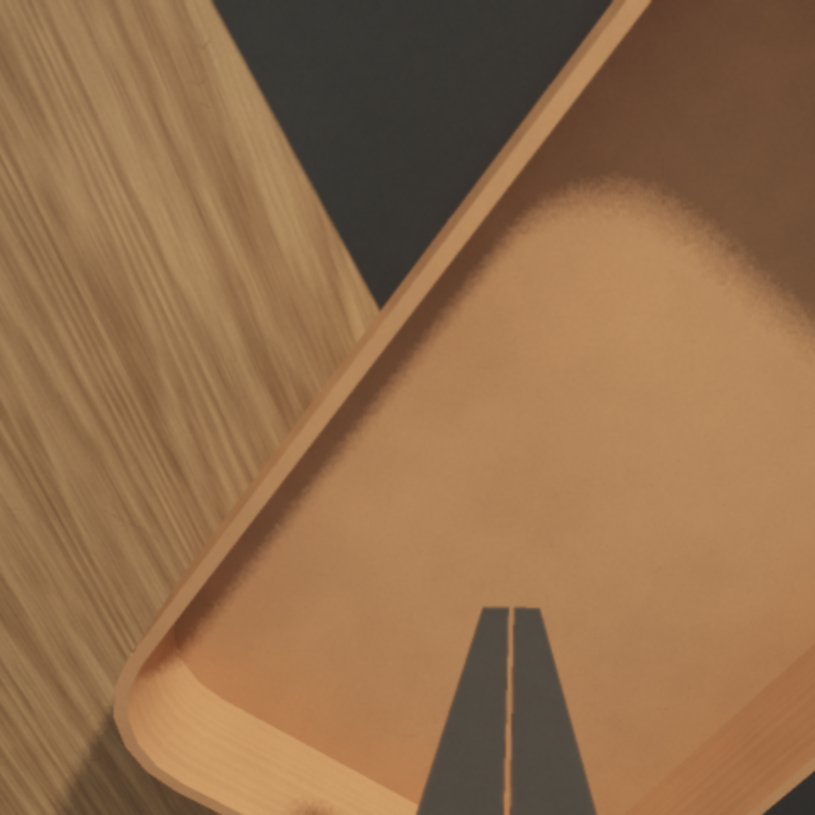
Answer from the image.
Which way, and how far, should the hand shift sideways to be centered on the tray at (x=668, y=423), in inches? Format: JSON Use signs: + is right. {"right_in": 1.6}
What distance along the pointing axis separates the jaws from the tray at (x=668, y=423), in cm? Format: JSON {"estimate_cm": 6.6}
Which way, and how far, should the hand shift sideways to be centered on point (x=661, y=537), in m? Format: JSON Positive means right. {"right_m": 0.041}
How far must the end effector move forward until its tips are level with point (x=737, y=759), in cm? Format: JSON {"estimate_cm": 5.5}
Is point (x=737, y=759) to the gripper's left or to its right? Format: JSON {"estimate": "right"}
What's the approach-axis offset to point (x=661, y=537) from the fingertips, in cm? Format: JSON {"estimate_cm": 6.7}
